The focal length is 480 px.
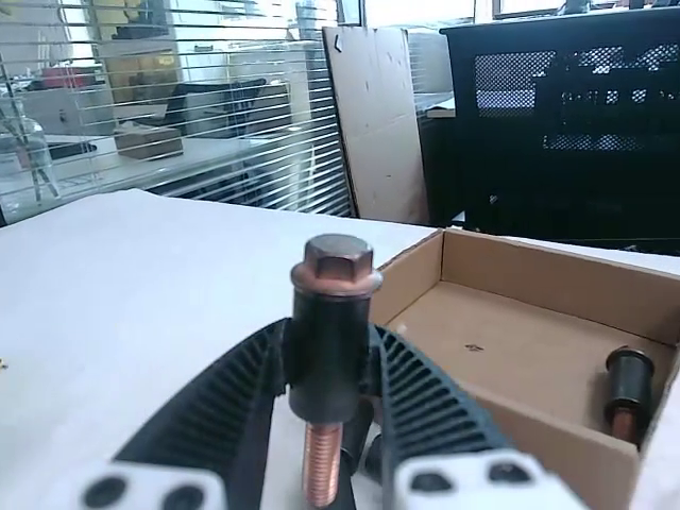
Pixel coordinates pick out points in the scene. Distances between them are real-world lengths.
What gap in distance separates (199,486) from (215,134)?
3.958 ft

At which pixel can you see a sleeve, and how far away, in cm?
(330,372), 11.7 cm

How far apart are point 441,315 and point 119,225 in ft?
1.505

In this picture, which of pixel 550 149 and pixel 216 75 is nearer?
pixel 550 149

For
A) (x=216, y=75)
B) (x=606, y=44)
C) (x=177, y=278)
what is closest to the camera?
(x=177, y=278)

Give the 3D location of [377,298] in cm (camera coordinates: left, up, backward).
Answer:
(-1.8, -2.8, -30.9)

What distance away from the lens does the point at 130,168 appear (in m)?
1.019

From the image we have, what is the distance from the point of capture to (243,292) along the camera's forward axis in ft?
1.314

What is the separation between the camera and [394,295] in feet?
1.058

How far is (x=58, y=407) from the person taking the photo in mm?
279

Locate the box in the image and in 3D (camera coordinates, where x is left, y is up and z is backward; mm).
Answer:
[530,272], at (-120, -11, -320)

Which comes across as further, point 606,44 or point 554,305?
point 606,44

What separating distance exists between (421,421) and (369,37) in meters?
1.291

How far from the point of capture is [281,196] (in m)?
1.374

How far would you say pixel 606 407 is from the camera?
0.743 ft

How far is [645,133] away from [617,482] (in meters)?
0.640

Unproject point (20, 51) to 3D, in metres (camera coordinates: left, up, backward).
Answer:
(0.567, 0.351, -0.820)

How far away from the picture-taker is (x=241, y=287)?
1.345 feet

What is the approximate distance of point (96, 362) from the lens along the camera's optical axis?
1.051 feet
